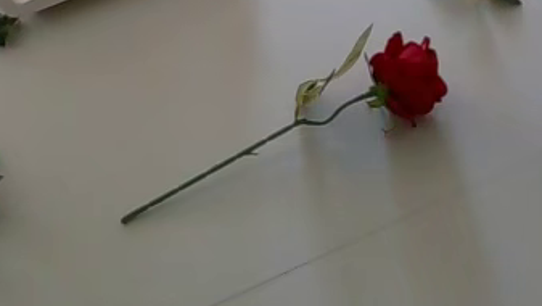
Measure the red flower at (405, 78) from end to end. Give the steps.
Actual span ≈ 6.9 cm
Endpoints: (381, 103), (433, 52)
Span in pixels = √((433 - 381)² + (103 - 52)²) = 73 px
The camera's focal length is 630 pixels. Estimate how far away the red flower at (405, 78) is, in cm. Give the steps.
Distance from the camera = focal length · actual span / span in pixels = 630 · 6.9 / 73 = 59.5 cm
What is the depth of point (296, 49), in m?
0.729
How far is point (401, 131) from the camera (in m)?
0.623
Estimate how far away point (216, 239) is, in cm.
57.2
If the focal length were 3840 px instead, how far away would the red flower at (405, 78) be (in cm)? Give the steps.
Distance from the camera = focal length · actual span / span in pixels = 3840 · 6.9 / 73 = 363.0 cm
